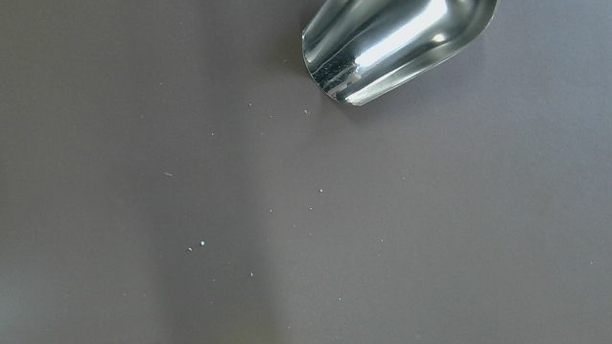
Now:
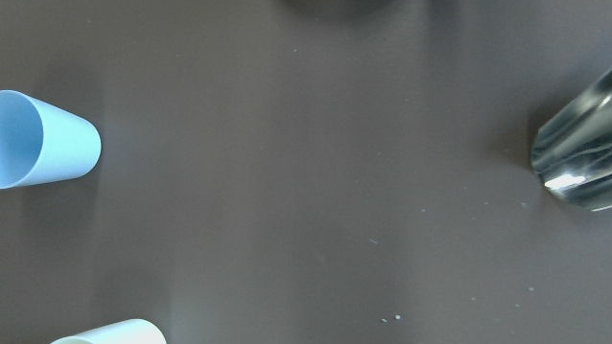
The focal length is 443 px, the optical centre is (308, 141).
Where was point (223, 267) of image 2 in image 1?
[17, 229]
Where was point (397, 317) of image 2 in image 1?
[202, 243]
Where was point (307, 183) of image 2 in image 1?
[91, 125]
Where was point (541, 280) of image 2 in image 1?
[330, 180]
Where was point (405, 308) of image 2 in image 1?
[208, 232]
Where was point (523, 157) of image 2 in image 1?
[300, 63]
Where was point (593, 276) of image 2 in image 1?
[375, 167]
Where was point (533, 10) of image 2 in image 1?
out of view
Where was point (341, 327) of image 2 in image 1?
[149, 263]
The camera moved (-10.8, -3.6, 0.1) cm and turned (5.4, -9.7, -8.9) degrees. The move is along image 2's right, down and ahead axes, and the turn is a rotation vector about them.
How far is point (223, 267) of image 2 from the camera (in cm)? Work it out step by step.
Same point in image 1: (17, 229)
Lens distortion: small
With the camera's turn undone = (17, 229) rotated by (-5.4, 9.7, 8.9) degrees = (98, 225)
Shift in x = 98 − 223 = -125 px
Pixels from centre = 98 − 308 = -210 px
Depth = (focal length × move right − pixels from centre × move ahead) ÷ shift = (443 × (-10.8) − (-210) × 0.1) ÷ (-125) = (-4784.4 − (-21)) ÷ (-125) = -4763.4 ÷ (-125) = 38.1 cm
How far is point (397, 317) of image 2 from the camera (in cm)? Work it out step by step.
Same point in image 1: (202, 243)
Lens distortion: small
With the camera's turn undone = (202, 243) rotated by (-5.4, 9.7, 8.9) degrees = (260, 272)
Shift in x = 260 − 397 = -137 px
Pixels from centre = 260 − 308 = -48 px
Depth = (focal length × move right − pixels from centre × move ahead) ÷ shift = (443 × (-10.8) − (-48) × 0.1) ÷ (-137) = (-4784.4 − (-4.8)) ÷ (-137) = -4779.6 ÷ (-137) = 34.9 cm
